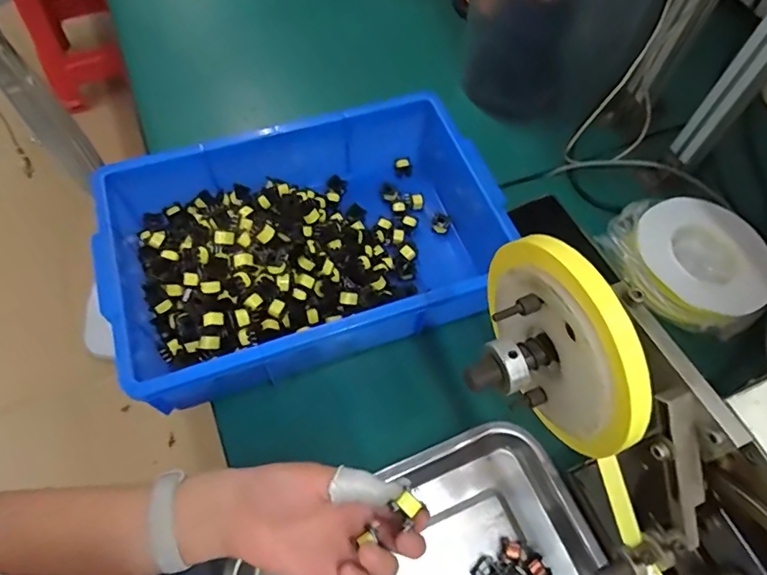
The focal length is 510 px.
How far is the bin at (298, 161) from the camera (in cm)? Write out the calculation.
Opposite edges: (97, 299), (504, 197)
Physical size ~ 42.5 cm
Apparent size = sqrt((504 - 97)**2 + (299 - 197)**2) = 420 px
Depth = focal length * physical size / apparent size = 510 * 42.5 / 420 = 51.6 cm
